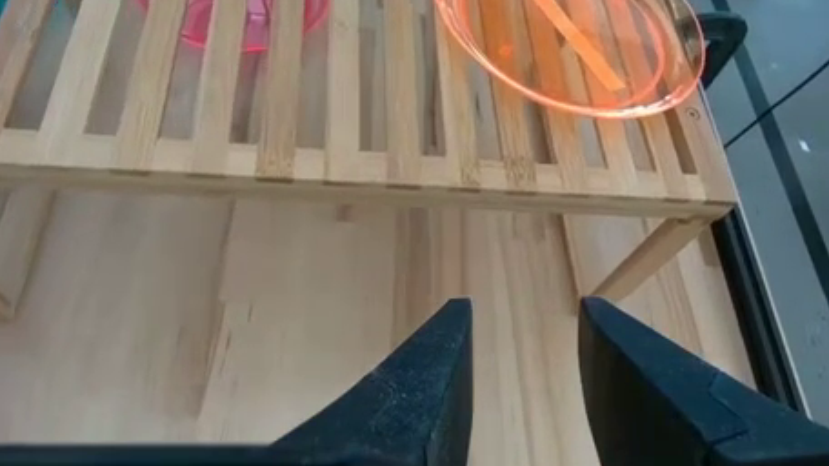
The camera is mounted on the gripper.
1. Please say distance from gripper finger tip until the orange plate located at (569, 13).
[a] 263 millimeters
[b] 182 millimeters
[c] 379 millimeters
[a]
